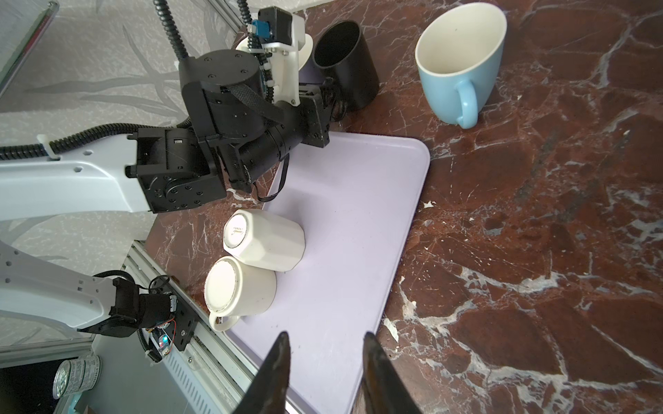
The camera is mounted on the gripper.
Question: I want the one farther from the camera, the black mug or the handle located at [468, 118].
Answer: the black mug

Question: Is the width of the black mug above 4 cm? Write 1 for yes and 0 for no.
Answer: 1

